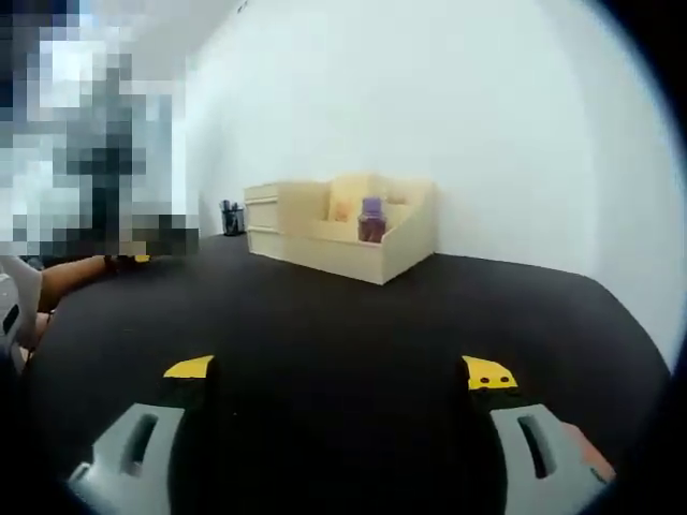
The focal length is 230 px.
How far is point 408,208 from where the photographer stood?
38.0 centimetres

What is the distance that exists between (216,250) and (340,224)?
1.204ft

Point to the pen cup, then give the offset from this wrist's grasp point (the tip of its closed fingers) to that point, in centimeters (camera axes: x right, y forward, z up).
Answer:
[231, 216], offset (-43.1, 66.5, 21.1)

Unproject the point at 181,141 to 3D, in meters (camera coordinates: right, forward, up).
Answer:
(-1.323, 1.370, 0.964)

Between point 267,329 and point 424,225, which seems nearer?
point 267,329

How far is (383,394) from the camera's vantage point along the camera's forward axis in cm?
11.6

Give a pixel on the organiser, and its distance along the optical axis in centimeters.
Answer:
(338,225), 39.7 centimeters

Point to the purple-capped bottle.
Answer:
(371, 220)

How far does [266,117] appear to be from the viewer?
681 mm

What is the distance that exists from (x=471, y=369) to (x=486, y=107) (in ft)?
1.56

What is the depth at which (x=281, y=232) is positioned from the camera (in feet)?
1.33

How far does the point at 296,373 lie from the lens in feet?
0.44

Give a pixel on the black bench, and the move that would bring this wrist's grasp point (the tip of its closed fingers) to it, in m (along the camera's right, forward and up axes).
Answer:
[344, 322], offset (-0.008, 0.076, -0.005)

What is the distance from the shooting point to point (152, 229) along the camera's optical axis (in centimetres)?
37.1

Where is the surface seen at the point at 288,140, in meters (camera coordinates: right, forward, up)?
(-0.166, 0.638, 0.368)

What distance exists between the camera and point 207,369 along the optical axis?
2.76 inches

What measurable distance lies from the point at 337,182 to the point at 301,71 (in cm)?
46.7

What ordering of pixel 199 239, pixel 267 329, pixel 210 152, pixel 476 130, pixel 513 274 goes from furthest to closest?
pixel 210 152
pixel 199 239
pixel 476 130
pixel 513 274
pixel 267 329

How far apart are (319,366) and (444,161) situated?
1.409 feet

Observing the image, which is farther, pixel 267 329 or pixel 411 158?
pixel 411 158

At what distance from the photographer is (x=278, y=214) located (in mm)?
403
